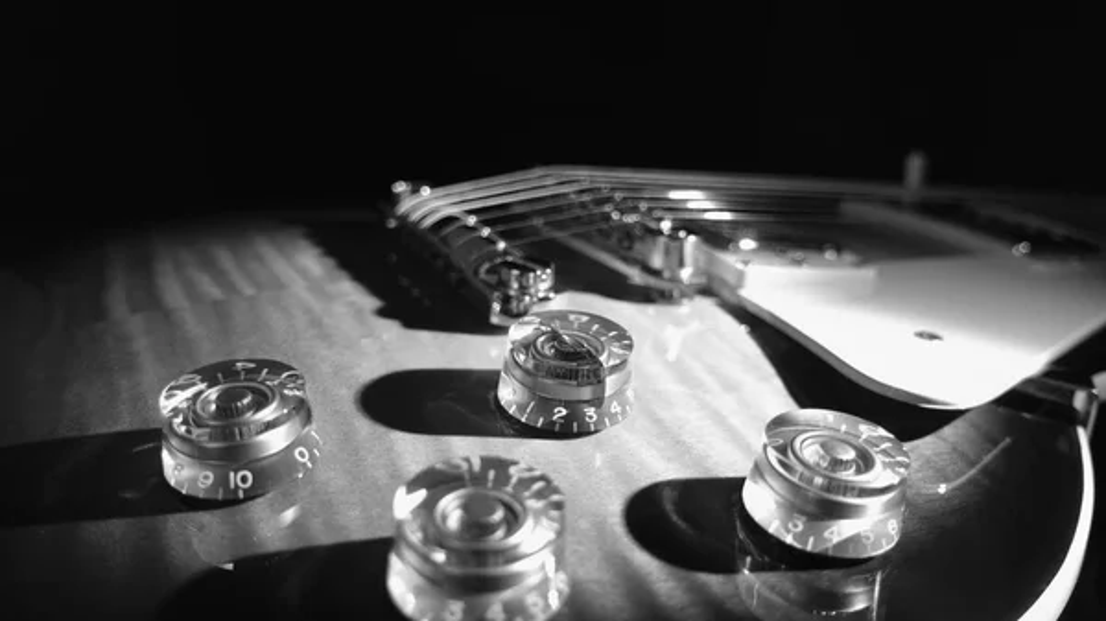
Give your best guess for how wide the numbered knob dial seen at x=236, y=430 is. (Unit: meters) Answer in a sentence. From the image, the width of the numbered knob dial seen at x=236, y=430 is estimated at 0.026 meters.
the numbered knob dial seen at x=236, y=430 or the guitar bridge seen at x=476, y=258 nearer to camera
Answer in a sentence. In this photo, of the numbered knob dial seen at x=236, y=430 and the guitar bridge seen at x=476, y=258, the one closer to the camera is the numbered knob dial.
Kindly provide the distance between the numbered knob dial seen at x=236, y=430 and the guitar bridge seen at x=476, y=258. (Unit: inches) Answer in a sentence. Going straight from the numbered knob dial seen at x=236, y=430 to the guitar bridge seen at x=476, y=258 covers 3.7 inches.
